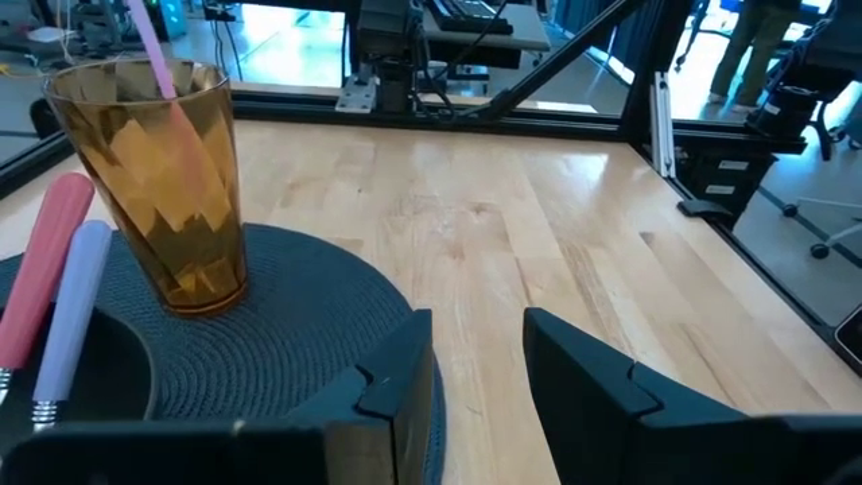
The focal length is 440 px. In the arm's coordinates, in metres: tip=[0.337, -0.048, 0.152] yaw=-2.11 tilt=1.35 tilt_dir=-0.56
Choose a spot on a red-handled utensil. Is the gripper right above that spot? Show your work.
Red-handled utensil: pixel (39, 275)
Where the gripper would land: below the picture
Gap right in the picture ≈ -0.193 m
Gap up in the picture ≈ 0.081 m
Picture right, in the arm's axes = (cos(yaw), sin(yaw)) = (cos(-2.11), sin(-2.11)) = (-0.513, -0.858)
Picture up, in the arm's axes = (-sin(yaw), cos(yaw)) = (0.858, -0.513)
Move = gap right × picture right + gap up × picture up = -0.193 × (-0.513, -0.858) + 0.081 × (0.858, -0.513) = (0.169, 0.124) m
Target = tip + move = (0.337, -0.048) + (0.169, 0.124) = (0.506, 0.076) m
Length of the move = √(0.169² + 0.124²) = 0.210 m
Lined up (within 0.02 m)? 0.210 ≥ 0.02, so no
